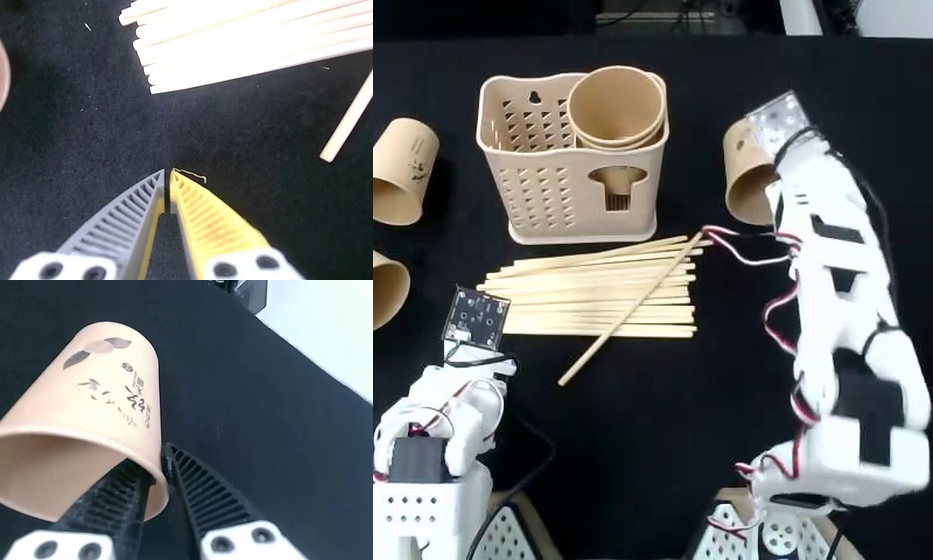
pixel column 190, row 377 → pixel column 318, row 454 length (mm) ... 172
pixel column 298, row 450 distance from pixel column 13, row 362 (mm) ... 262
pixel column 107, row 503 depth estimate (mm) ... 93
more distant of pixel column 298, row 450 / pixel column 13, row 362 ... pixel column 298, row 450
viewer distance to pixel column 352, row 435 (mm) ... 336
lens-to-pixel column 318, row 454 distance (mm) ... 292
